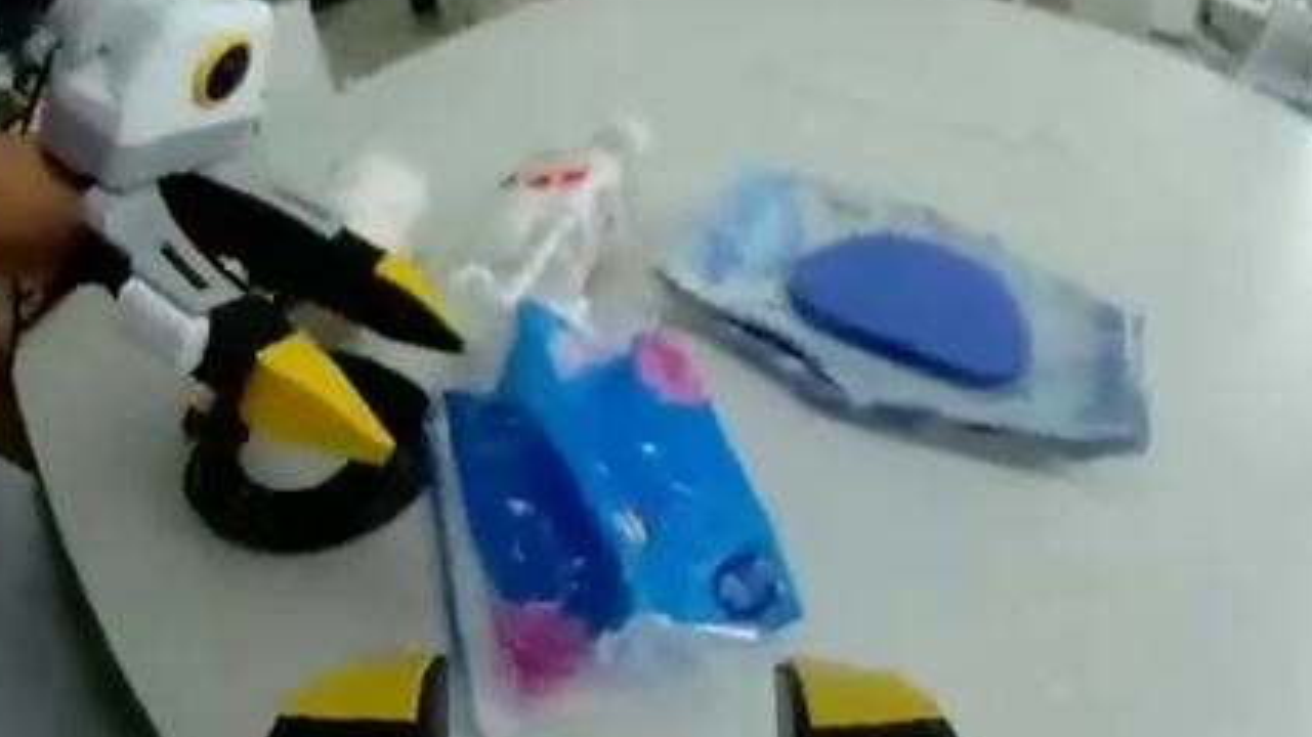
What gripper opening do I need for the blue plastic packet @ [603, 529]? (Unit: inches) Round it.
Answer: Approximately 4 in.
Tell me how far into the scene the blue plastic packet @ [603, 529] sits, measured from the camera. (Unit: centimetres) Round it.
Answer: Approximately 17 cm.
